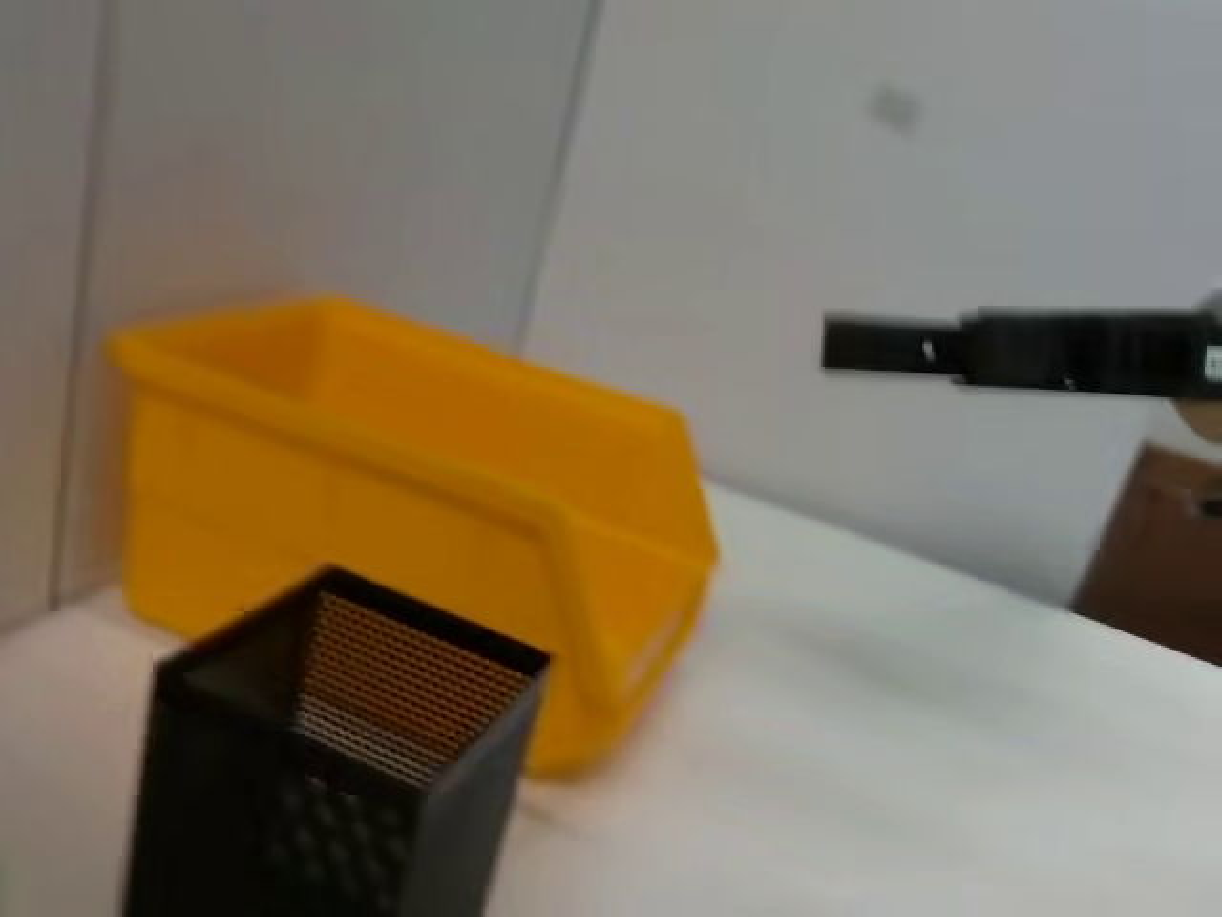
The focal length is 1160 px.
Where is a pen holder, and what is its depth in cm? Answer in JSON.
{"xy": [327, 767], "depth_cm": 25.1}
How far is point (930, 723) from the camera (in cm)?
53.9
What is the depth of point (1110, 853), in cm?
47.6
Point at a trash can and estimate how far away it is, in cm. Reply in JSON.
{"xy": [413, 507], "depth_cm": 40.5}
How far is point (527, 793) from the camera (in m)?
0.428
